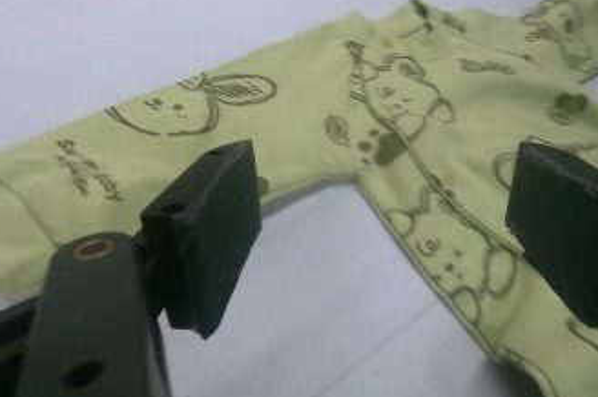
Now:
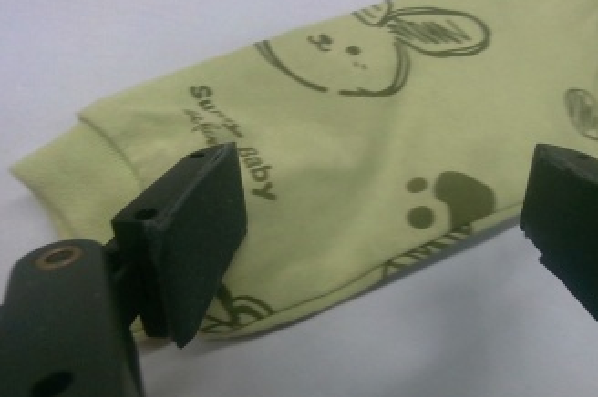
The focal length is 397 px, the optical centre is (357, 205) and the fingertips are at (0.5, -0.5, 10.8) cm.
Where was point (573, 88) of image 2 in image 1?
[331, 115]
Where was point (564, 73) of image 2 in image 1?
[325, 107]
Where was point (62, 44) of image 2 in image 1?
out of view
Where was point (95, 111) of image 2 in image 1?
out of view
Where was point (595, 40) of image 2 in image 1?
[346, 85]
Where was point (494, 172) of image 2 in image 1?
[272, 170]
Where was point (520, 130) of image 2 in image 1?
[292, 144]
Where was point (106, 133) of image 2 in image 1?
out of view
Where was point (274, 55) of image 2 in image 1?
[119, 115]
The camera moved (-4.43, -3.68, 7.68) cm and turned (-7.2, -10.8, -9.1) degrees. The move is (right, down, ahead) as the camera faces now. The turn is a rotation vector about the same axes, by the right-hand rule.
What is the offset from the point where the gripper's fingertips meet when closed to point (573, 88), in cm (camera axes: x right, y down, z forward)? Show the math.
Same point in image 1: (331, 115)
Lens distortion: small
With the camera's turn undone = (331, 115) rotated by (7.2, 10.8, 9.1) degrees = (426, 63)
Disparity in x = 426 - 573 = -147 px
Pixels from centre = 426 - 357 = 69 px
Depth = (focal length * move right - pixels from centre * move ahead) / disparity = (397 * (-4.43) - 69 * 7.68) / (-147) = (-1758.71 - 529.92) / (-147) = -2288.63 / (-147) = 15.6 cm
Right of the camera: about 8.6 cm
Down from the camera: about -4.7 cm
Offset = (right, down, depth) - fingertips = (8.6, -4.7, 15.6) - (0.5, -0.5, 10.8) = (8.1, -4.2, 4.8) cm
Between the fingers? no
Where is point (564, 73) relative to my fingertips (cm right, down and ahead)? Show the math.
Same point in image 1: (325, 107)
Lens distortion: small
With the camera's turn undone = (325, 107) rotated by (7.2, 10.8, 9.1) degrees = (421, 53)
Disparity in x = 421 - 564 = -143 px
Pixels from centre = 421 - 357 = 64 px
Depth = (focal length * move right - pixels from centre * move ahead) / disparity = (397 * (-4.43) - 64 * 7.68) / (-143) = (-1758.71 - 491.52) / (-143) = -2250.23 / (-143) = 15.7 cm
Right of the camera = (x - centre x) * depth / focal length = (564 - 357) * 15.7 / 397 = 8.2 cm
Down from the camera = (y - centre y) * depth / focal length = (73 - 205) * 15.7 / 397 = -5.2 cm
Offset = (right, down, depth) - fingertips = (8.2, -5.2, 15.7) - (0.5, -0.5, 10.8) = (7.7, -4.7, 4.9) cm
Between the fingers? no
